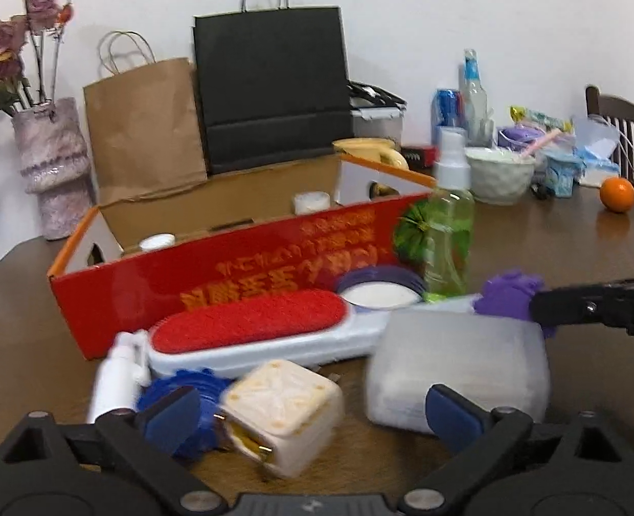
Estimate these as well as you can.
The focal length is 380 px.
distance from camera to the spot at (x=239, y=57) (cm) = 56.2
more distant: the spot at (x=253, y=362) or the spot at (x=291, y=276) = spot at (x=291, y=276)
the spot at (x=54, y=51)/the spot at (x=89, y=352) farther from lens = spot at (x=54, y=51)
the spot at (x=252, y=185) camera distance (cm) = 47.8
